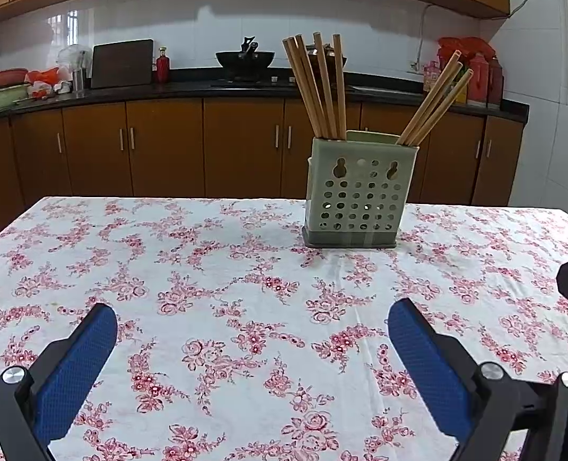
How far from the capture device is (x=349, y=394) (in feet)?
0.754

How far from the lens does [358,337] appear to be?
0.946 feet

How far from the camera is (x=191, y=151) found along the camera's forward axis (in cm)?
150.4

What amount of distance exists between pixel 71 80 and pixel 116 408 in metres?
2.218

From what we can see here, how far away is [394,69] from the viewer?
1.940 m

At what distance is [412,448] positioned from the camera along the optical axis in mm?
183

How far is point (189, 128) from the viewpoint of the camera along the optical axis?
1.452m

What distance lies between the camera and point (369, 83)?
77.58 inches

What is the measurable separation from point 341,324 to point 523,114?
7.019 ft

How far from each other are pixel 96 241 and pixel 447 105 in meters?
0.482

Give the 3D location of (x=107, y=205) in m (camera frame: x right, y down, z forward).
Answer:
(-0.297, -0.040, 0.495)

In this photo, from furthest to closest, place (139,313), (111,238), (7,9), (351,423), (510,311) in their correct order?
(7,9), (111,238), (510,311), (139,313), (351,423)

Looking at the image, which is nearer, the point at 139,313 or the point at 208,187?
the point at 139,313

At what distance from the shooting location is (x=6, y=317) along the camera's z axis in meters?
0.239

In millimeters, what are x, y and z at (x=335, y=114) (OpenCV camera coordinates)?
(59, -127, 345)

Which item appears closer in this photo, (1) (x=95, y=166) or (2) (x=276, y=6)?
(1) (x=95, y=166)

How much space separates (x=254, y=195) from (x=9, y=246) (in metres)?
1.347

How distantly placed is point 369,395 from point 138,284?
257 millimetres

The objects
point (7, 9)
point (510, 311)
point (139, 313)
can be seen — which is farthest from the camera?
point (7, 9)

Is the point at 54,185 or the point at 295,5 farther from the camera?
the point at 295,5

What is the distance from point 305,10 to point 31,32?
77.67 inches

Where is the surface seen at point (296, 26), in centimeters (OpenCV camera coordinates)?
(10.6, -127.3, 176.7)

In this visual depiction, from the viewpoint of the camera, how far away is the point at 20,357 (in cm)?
20.4
